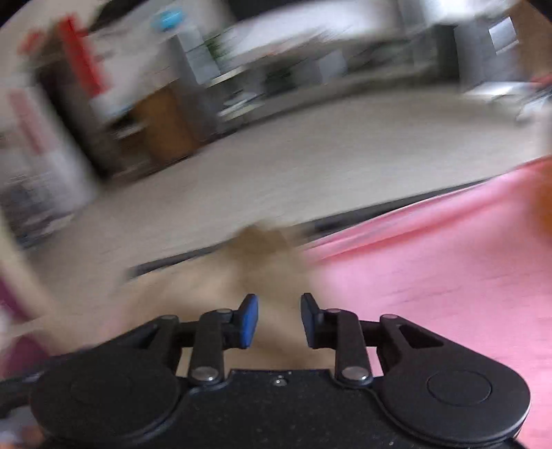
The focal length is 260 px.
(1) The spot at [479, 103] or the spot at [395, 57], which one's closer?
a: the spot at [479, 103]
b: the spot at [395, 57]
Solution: a: the spot at [479, 103]
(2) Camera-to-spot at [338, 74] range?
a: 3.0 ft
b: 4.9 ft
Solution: b: 4.9 ft
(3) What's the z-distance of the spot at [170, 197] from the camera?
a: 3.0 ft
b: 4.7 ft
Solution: b: 4.7 ft
